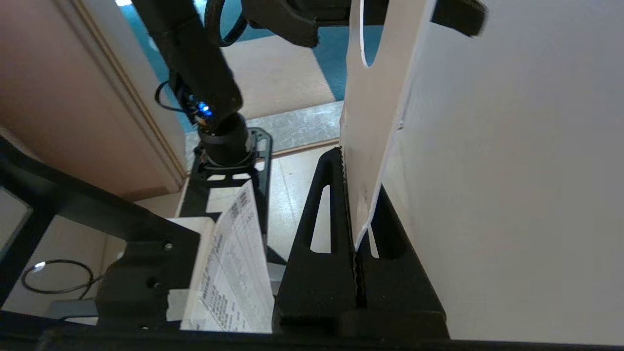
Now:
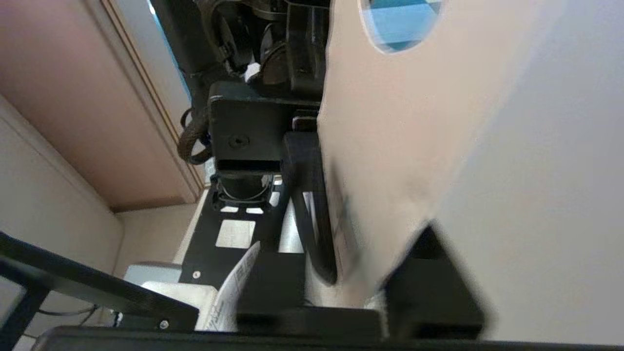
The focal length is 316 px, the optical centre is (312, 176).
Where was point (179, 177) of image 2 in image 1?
[160, 165]
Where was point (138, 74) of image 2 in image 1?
[107, 58]
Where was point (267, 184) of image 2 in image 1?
[251, 149]
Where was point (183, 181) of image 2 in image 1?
[164, 169]
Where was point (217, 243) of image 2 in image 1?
[207, 210]
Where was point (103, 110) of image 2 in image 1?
[73, 99]
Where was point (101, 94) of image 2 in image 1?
[69, 82]
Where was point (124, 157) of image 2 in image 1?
[100, 148]
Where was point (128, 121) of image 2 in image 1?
[101, 109]
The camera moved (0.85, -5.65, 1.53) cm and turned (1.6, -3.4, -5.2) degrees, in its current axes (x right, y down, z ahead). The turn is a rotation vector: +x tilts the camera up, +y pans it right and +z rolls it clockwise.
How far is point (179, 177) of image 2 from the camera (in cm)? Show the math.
Same point in image 1: (160, 165)
Lens distortion: small
Without the rotation = (160, 165) rotated by (-1.6, 3.4, 5.2) degrees = (184, 161)
Disparity in y = 161 - 177 = -16 px
Pixels from centre = 161 - 176 = -15 px
Depth = (focal length * move down - pixels from centre * move ahead) / disparity = (316 * (-5.65) - (-15) * 1.53) / (-16) = (-1785.4 - (-22.95)) / (-16) = -1762.45 / (-16) = 110.2 cm
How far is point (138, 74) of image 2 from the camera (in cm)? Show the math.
Same point in image 1: (107, 58)
Lens distortion: small
Without the rotation = (107, 58) rotated by (-1.6, 3.4, 5.2) degrees = (145, 55)
Disparity in y = 55 - 74 = -19 px
Pixels from centre = 55 - 176 = -121 px
Depth = (focal length * move down - pixels from centre * move ahead) / disparity = (316 * (-5.65) - (-121) * 1.53) / (-19) = (-1785.4 - (-185.13)) / (-19) = -1600.27 / (-19) = 84.2 cm
